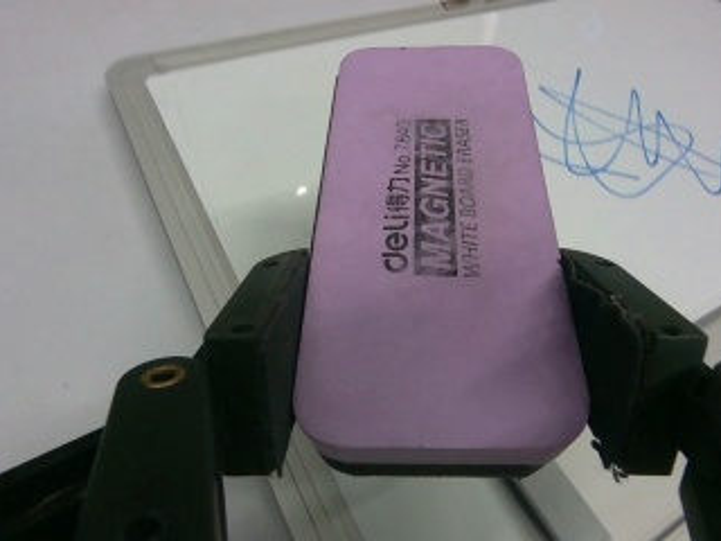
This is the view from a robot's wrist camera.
[request] Is a left pan the correct fix for the blue scribble at pixel (x=598, y=134) being off-centre?
[reply] No.
[request] Imagine looking back at the camera from the far side of the scene. Would the blue scribble at pixel (x=598, y=134) be on your left or right compared to the purple eraser at pixel (x=440, y=377)?
[reply] Left.
[request] Suppose the lens is sharp at the distance of the purple eraser at pixel (x=440, y=377). Is the blue scribble at pixel (x=598, y=134) blurry from being in front of the focus or behind the focus?
[reply] Behind the focus.
[request] Flicking between left and right images of a stereo camera here, which would appear to jump less: the blue scribble at pixel (x=598, y=134) or the purple eraser at pixel (x=440, y=377)?
[reply] The blue scribble.
[request] Suppose the wrist-camera picture is spun 180 degrees. Of the blue scribble at pixel (x=598, y=134) or the purple eraser at pixel (x=440, y=377), which ends up closer to the image's top?
[reply] The purple eraser.
